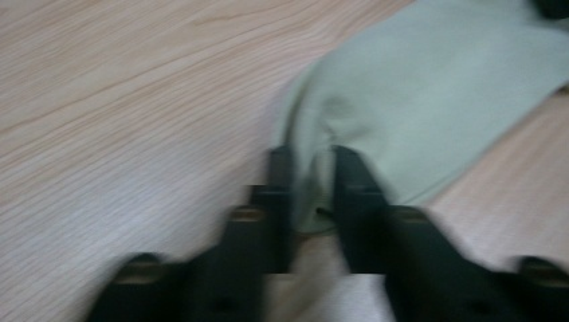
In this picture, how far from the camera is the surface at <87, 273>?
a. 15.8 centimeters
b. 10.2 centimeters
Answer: b
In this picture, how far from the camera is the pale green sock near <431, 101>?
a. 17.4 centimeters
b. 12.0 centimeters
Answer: b
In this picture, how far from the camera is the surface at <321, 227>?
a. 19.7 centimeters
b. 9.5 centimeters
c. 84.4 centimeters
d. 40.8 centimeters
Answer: b
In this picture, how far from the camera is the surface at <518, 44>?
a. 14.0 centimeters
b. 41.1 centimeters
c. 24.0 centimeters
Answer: a
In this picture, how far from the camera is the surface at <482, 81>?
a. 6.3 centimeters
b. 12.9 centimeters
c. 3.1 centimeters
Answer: b
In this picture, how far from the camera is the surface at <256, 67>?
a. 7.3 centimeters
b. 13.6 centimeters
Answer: b
